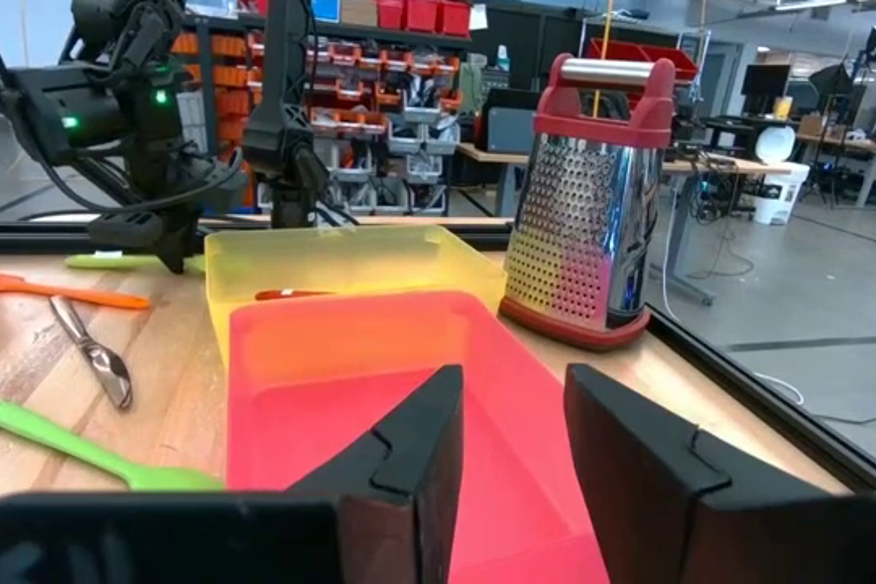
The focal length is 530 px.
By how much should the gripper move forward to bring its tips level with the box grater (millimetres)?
383 mm or so.

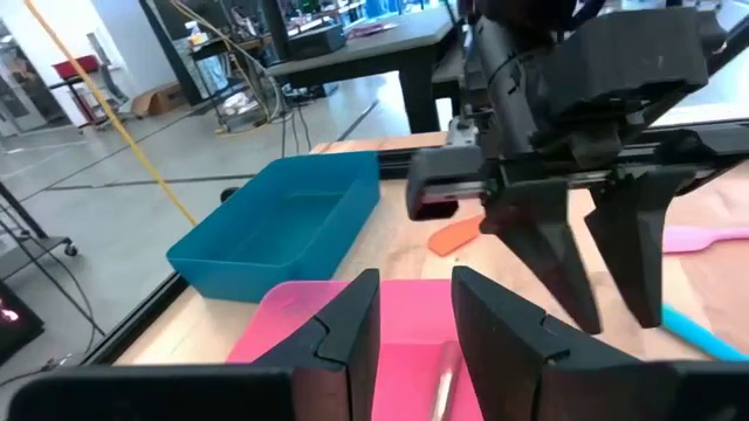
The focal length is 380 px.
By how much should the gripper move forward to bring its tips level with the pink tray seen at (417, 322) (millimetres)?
173 mm or so.

